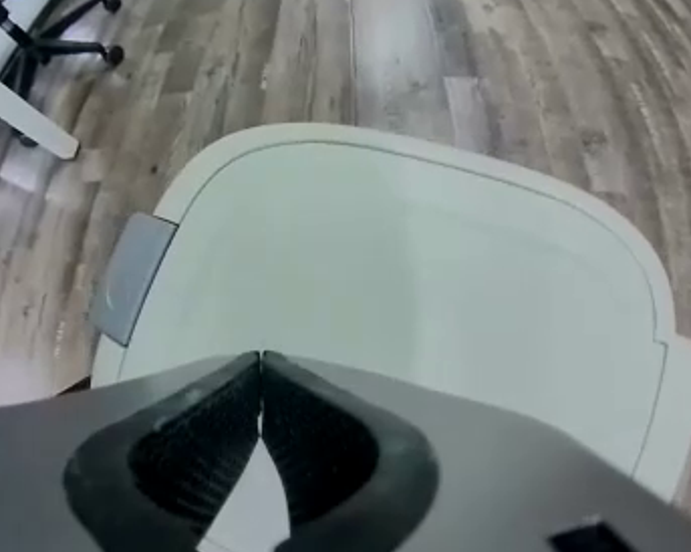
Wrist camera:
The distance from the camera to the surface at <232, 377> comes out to 0.082 m.
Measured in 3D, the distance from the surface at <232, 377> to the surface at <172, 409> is 0.019 m.
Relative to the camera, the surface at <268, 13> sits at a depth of 0.617 m.
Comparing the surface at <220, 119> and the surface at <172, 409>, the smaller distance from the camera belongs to the surface at <172, 409>.
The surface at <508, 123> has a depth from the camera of 0.568 m.
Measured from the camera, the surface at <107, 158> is 0.564 m away.
